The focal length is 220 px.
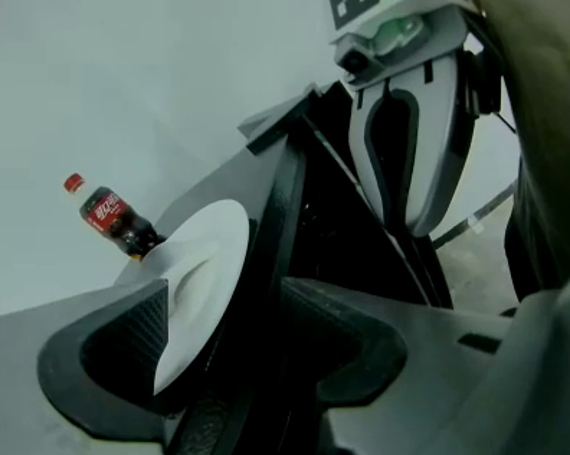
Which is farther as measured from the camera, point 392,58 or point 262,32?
point 262,32

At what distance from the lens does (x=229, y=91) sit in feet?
1.663

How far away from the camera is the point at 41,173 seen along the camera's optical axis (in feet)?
0.866

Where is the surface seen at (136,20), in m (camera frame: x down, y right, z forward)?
(-0.554, -0.375, 0.320)

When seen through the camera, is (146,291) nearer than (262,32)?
Yes

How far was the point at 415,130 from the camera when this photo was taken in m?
0.118

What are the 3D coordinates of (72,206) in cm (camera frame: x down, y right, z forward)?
(-2.1, -43.7, 31.7)

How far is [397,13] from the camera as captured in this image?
0.277 feet

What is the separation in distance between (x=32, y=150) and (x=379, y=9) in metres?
0.629

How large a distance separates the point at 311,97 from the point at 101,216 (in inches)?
12.01

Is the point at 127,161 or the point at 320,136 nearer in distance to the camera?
the point at 320,136

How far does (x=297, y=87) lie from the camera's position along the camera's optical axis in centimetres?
52.6

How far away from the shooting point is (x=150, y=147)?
54.7 cm

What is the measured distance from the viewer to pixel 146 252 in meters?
0.276

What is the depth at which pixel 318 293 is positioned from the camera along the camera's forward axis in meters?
0.080

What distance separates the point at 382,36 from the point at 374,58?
1.6 cm

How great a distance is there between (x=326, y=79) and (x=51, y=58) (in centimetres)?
88.0

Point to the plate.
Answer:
(199, 274)
